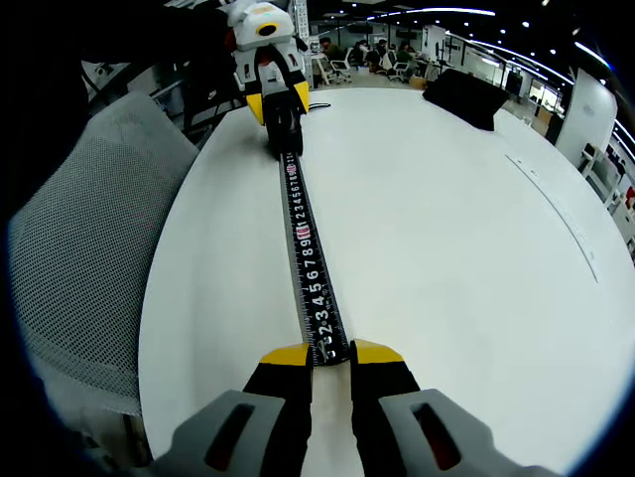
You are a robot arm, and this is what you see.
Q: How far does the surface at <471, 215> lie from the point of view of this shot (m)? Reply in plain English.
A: The depth is 0.188 m.
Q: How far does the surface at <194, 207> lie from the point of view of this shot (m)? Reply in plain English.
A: The depth is 0.225 m.
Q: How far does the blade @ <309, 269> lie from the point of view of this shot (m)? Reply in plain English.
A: The depth is 0.150 m.
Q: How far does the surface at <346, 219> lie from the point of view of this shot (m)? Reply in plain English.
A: The depth is 0.193 m.
